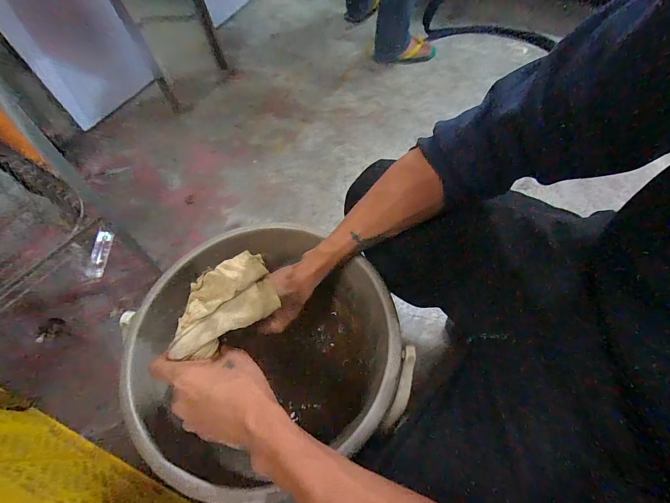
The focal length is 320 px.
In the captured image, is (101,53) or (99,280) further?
(101,53)

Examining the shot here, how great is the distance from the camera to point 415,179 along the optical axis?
0.335 meters

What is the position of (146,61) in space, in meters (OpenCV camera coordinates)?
(-0.567, -0.571, 0.974)

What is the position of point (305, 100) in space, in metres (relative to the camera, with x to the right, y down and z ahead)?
(-0.092, -0.484, 1.024)

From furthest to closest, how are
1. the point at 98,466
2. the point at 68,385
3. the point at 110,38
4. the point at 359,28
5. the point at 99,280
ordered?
the point at 359,28 > the point at 110,38 > the point at 99,280 > the point at 68,385 > the point at 98,466

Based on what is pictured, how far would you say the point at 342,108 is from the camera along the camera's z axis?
102.6cm

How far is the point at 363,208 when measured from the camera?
14.36 inches

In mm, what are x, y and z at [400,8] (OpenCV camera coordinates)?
(227, -834, 1091)

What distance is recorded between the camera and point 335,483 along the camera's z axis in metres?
0.236

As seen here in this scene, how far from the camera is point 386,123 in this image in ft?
3.338

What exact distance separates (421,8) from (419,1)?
2.8 centimetres

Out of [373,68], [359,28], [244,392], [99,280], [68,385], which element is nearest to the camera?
[244,392]

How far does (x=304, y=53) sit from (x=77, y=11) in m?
0.633

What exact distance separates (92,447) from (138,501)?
0.572 ft

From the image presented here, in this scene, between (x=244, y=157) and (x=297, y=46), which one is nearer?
(x=244, y=157)

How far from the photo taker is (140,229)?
0.821 meters

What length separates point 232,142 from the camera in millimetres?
965

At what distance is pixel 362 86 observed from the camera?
1.070 meters

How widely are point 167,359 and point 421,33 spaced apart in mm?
1320

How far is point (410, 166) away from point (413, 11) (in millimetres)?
1091

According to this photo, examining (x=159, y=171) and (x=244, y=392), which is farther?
(x=159, y=171)

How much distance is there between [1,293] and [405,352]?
79.5 centimetres

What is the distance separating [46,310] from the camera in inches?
26.78
